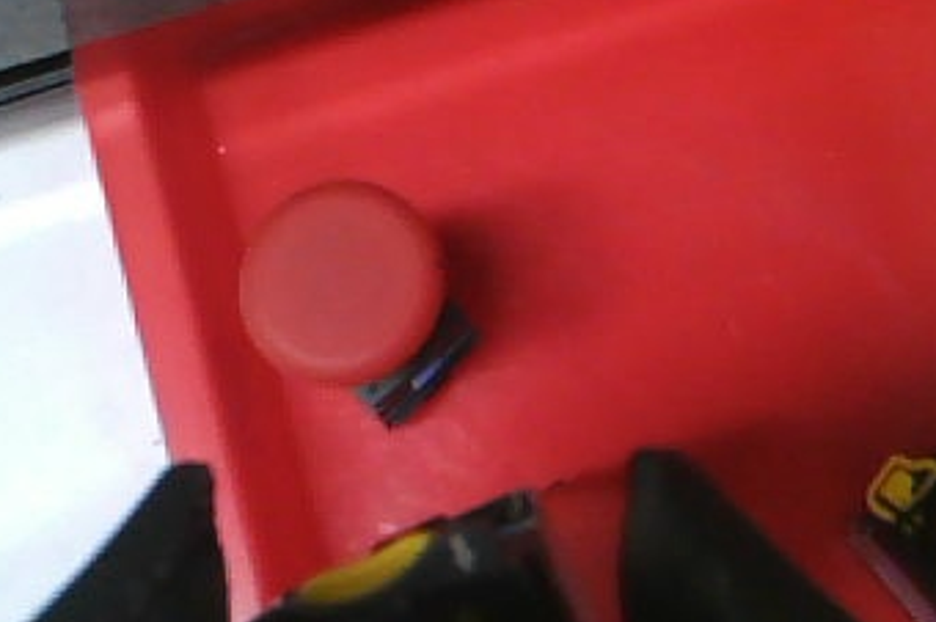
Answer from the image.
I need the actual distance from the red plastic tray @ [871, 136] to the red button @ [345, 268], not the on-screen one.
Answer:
14.7 centimetres.
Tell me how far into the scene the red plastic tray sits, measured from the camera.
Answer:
32.5 centimetres.
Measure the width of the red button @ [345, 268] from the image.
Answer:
3.7 centimetres.
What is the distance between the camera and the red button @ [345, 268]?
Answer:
24.8 centimetres.
